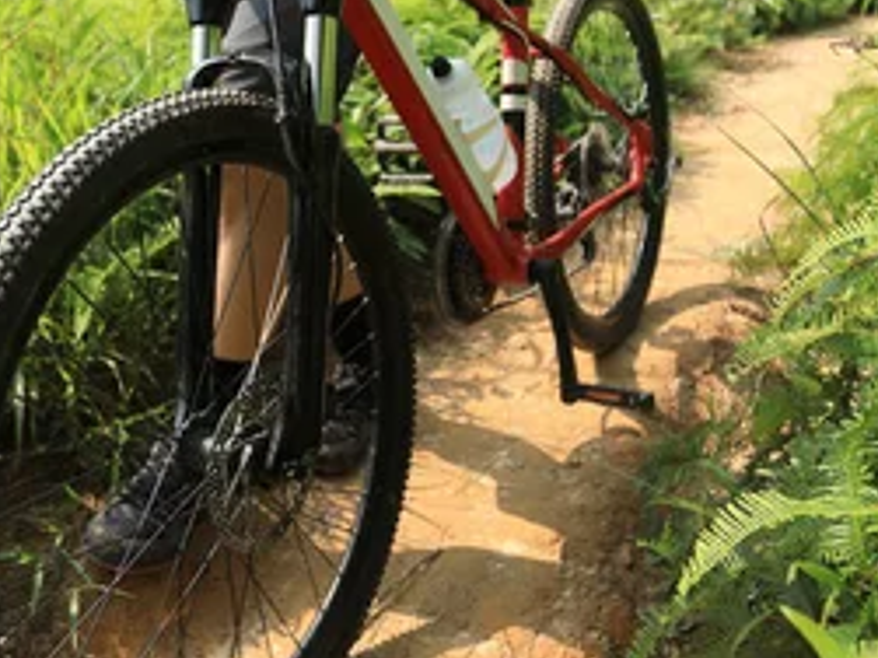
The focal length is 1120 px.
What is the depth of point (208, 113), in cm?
85.0
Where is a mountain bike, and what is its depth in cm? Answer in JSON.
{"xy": [183, 260], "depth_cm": 98.2}
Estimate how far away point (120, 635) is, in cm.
107.5
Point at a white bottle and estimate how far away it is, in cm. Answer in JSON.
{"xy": [473, 120], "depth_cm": 122.4}
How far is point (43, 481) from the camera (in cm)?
121.9
